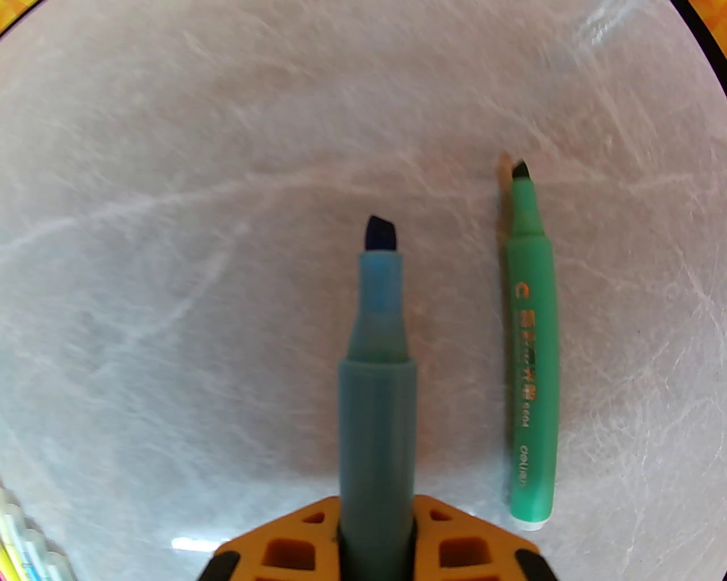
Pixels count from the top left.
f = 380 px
### delta depth the green pen @ x=530, y=369 vs the blue pen @ x=375, y=397? Give it in m. Number only.
0.045

### Say how far pixel x=604, y=438 is from the green pen @ x=530, y=369. Give it in m. Number only.
0.054

### How much distance separates the camera from pixel x=235, y=82? Give it in m. Number only.
0.113

### Distance of the blue pen @ x=375, y=397 relative to pixel x=626, y=501? Give it in m. Number only.
0.145

### does pixel x=247, y=422 sit further than 0.2 metres away from the lens
no

### Between pixel x=235, y=82 and pixel x=398, y=211, how far is it? Give it in m. Number only.
0.078

